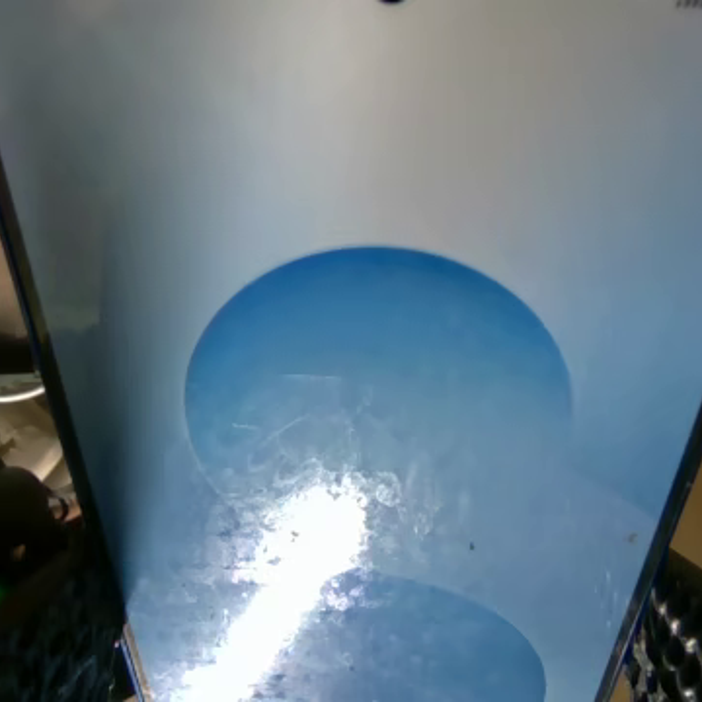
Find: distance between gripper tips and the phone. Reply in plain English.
About 2.2 inches straight-line.
